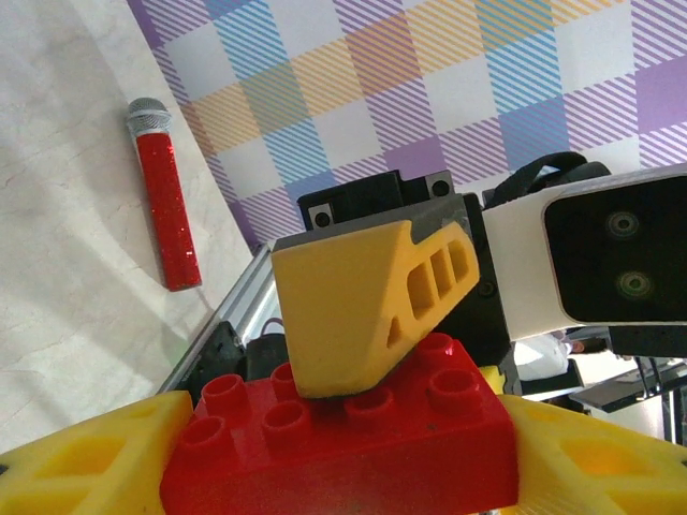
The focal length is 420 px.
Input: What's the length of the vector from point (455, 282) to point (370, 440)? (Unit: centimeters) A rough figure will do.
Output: 5 centimeters
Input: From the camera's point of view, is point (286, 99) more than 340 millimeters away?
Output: yes
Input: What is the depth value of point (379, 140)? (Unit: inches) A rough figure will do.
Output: 26 inches
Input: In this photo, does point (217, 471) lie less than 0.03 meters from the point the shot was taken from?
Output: no
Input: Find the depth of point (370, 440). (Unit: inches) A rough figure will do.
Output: 3 inches
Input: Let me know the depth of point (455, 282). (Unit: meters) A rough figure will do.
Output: 0.10 meters
